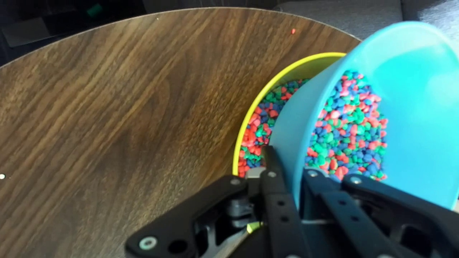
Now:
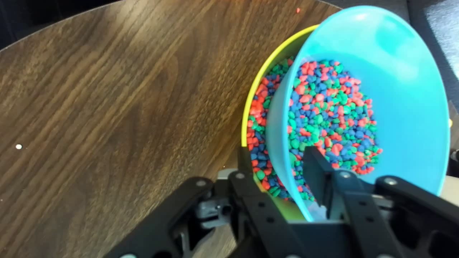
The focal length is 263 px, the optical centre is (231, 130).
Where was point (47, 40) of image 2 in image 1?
[32, 65]
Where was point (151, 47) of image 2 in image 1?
[142, 71]
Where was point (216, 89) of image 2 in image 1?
[208, 112]
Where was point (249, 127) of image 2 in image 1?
[240, 157]
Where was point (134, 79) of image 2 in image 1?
[124, 104]
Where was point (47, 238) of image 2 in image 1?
out of view
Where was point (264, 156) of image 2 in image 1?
hidden
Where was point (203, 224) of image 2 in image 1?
on the gripper
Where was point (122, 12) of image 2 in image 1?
[112, 35]
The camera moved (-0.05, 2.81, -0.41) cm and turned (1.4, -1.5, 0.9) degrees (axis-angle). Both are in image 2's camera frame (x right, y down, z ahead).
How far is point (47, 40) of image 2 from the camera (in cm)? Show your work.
In image 1: (32, 65)
Lens distortion: small
With the camera's turn undone = (32, 65) rotated by (-1.4, 1.5, -0.9) degrees = (43, 76)
Shift in y = 76 - 40 = 36 px
Pixels from centre = 76 - 130 = -54 px
Depth = (focal length * move down - pixels from centre * move ahead) / shift = (263 * 2.81 - (-54) * (-0.41)) / 36 = (739.03 - 22.14) / 36 = 716.89 / 36 = 19.9 cm
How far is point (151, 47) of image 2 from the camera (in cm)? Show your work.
In image 1: (142, 71)
Lens distortion: small
With the camera's turn undone = (142, 71) rotated by (-1.4, 1.5, -0.9) degrees = (149, 80)
Shift in y = 80 - 47 = 33 px
Pixels from centre = 80 - 130 = -50 px
Depth = (focal length * move down - pixels from centre * move ahead) / shift = (263 * 2.81 - (-50) * (-0.41)) / 33 = (739.03 - 20.5) / 33 = 718.53 / 33 = 21.8 cm
